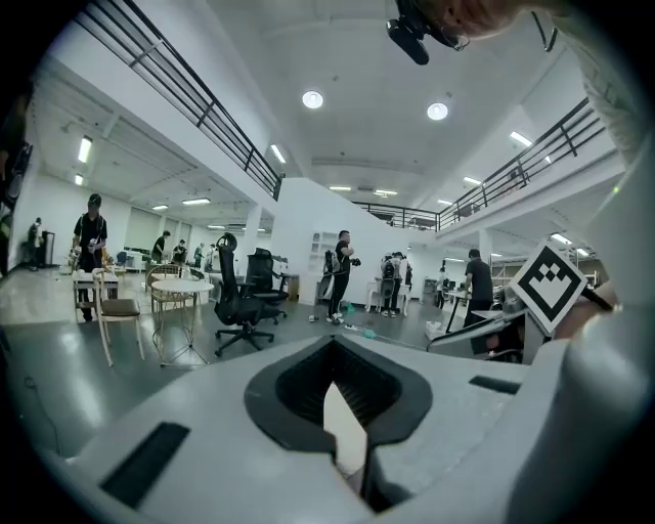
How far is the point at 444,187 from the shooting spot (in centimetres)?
612.9

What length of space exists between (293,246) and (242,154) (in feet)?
8.66

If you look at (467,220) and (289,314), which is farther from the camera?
(467,220)

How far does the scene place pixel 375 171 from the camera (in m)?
6.44

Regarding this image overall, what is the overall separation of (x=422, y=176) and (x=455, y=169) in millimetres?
1544

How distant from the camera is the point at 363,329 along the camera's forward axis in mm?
2451

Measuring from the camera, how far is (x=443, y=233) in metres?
4.65

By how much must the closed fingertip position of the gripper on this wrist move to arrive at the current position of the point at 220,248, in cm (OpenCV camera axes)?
(-94.3, -15.5, 107.1)

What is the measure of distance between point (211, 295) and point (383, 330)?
11.660 ft

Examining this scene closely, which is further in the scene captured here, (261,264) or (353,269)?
(353,269)

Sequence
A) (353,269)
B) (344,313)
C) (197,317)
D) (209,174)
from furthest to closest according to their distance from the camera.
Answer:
(353,269) > (344,313) > (209,174) > (197,317)

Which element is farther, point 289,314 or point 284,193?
point 284,193

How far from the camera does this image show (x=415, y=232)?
5332mm

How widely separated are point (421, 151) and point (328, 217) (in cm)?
460.5

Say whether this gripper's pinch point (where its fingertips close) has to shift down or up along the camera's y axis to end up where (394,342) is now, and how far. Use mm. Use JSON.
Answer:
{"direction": "down", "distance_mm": 1150}

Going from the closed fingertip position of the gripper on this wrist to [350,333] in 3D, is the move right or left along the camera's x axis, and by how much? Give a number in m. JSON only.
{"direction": "right", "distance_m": 0.334}

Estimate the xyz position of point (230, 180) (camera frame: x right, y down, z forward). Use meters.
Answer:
(-1.907, -1.556, 2.534)

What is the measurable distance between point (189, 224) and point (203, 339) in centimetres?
691.9

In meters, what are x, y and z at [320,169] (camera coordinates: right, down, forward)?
(-0.362, -4.494, 6.993)

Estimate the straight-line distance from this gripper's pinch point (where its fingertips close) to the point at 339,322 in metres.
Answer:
2.66

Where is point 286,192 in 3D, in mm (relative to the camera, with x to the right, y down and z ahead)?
(-1295, -2065, 4437)

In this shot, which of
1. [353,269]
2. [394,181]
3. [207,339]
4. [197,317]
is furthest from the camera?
[394,181]

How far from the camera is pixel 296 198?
4357mm

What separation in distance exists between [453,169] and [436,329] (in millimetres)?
6585

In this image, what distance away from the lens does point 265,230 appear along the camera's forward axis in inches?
245.35

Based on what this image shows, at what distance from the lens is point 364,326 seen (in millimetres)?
2537

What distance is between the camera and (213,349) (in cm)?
118.0
